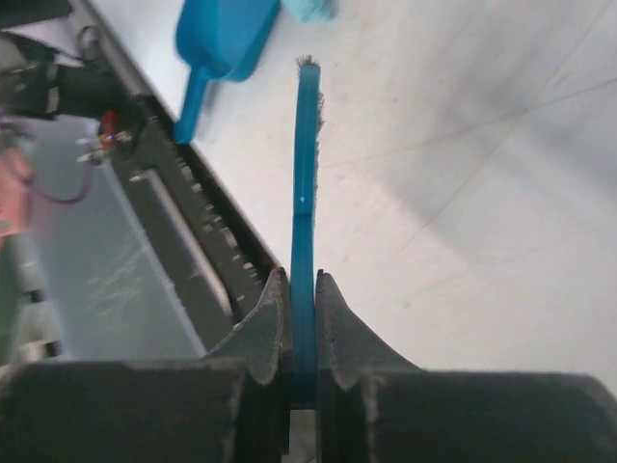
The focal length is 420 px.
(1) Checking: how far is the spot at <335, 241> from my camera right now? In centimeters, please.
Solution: I'd say 32.3 cm.
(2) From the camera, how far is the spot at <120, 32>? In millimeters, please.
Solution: Somewhere near 550 mm.
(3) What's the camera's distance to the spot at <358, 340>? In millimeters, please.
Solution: Depth: 84 mm.
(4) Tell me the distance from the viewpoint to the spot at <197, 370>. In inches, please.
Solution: Roughly 1.3 in from the viewpoint.
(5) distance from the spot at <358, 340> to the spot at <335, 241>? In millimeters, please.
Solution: Straight line: 240 mm.
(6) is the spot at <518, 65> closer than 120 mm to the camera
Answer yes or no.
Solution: No.
